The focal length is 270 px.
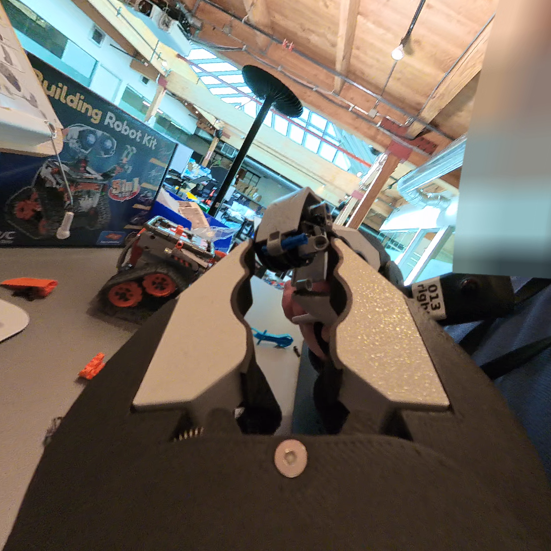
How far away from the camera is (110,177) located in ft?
1.453

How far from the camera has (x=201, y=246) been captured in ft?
1.302

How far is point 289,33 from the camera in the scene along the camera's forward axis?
11.897 ft

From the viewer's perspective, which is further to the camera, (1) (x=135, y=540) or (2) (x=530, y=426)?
(2) (x=530, y=426)

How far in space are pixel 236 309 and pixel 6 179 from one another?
15.54 inches

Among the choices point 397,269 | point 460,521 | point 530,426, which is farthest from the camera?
point 397,269

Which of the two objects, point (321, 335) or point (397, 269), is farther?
point (397, 269)

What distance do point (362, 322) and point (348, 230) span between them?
12.6cm

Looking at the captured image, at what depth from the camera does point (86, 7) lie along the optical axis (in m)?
4.999

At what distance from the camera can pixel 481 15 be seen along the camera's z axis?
2.042 m

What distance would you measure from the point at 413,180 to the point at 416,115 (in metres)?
0.896

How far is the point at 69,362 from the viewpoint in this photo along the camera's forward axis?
0.869 feet

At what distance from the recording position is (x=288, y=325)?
0.630 m

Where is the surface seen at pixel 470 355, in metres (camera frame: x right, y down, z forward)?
(0.204, 0.083, 0.270)

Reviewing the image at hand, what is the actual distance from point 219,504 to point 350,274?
79 millimetres

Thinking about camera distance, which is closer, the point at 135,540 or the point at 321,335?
the point at 135,540

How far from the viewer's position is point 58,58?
515.0 cm

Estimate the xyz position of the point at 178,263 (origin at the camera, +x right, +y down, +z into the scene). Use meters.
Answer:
(-0.129, -0.017, 0.376)

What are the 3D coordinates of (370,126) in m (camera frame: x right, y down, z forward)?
(1.456, -2.269, 3.974)

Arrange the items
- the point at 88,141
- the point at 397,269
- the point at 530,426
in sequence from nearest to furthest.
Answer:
the point at 530,426, the point at 397,269, the point at 88,141

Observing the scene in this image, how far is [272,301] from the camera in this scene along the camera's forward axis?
73.4 centimetres

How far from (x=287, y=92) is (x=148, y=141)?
1.242 metres

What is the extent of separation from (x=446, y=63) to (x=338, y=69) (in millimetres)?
1228
